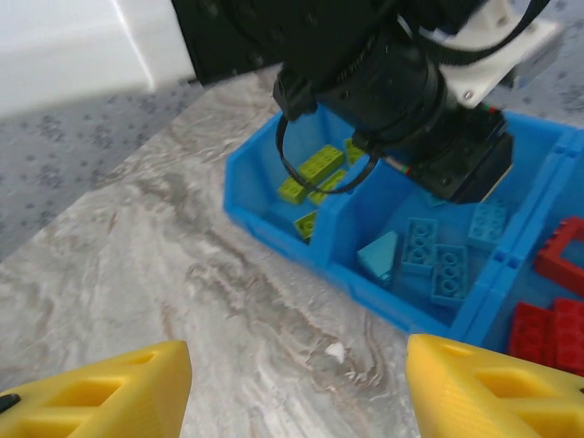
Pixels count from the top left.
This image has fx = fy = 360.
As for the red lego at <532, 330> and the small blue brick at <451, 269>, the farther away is the small blue brick.
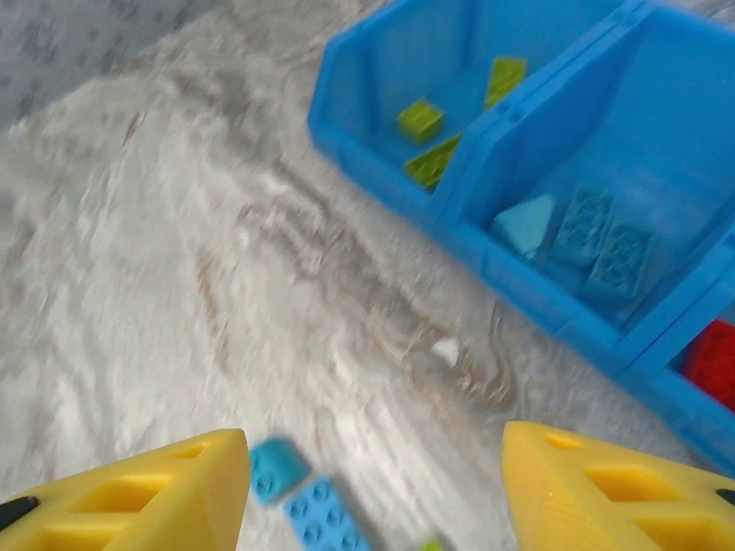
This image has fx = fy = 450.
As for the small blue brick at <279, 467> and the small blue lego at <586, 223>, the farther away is the small blue lego.
